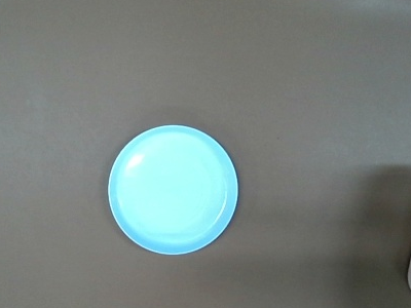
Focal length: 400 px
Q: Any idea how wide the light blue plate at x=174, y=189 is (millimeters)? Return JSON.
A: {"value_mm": 187}
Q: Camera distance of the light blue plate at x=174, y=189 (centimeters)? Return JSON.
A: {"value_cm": 58.5}
